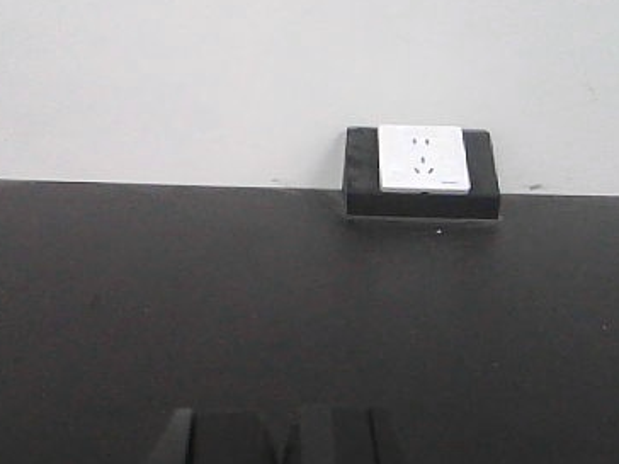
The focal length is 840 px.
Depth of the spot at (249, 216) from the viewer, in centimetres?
81cm or so.
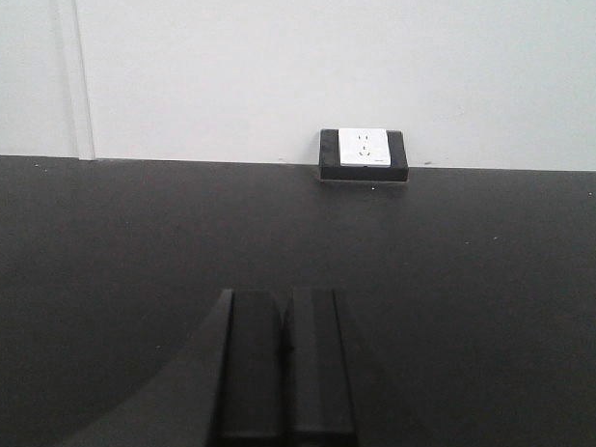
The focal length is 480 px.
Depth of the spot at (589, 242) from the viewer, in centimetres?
62cm or so.
